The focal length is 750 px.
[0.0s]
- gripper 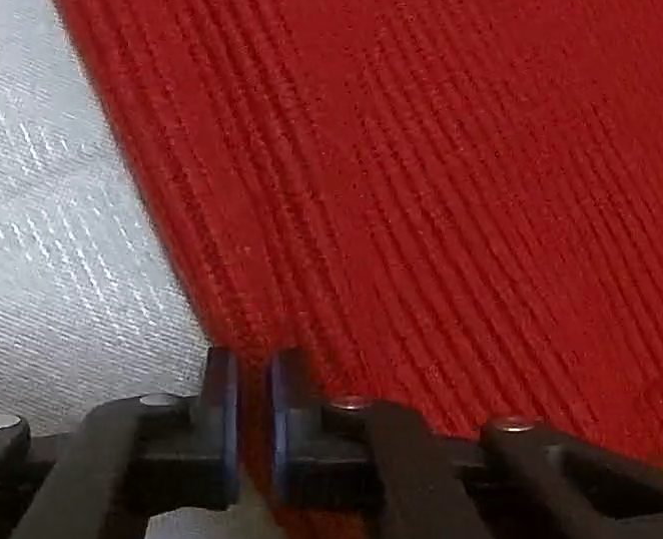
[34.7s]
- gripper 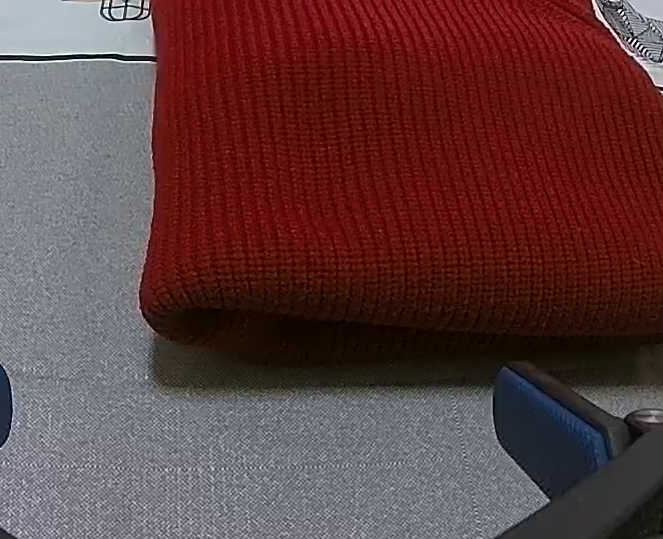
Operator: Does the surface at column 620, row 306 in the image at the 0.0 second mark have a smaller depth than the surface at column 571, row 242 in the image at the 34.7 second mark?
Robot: yep
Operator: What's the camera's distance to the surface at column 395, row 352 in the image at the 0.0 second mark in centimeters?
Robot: 16.5 cm
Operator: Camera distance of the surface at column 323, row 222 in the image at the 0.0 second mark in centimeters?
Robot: 16.3 cm
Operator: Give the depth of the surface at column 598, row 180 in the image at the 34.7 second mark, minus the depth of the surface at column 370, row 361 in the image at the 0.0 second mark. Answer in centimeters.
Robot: 13.0 cm
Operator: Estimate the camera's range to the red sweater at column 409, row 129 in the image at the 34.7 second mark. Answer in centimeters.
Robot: 28.8 cm
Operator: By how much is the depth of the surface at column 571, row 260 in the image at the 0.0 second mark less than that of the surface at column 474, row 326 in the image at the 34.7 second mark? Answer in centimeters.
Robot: 9.9 cm
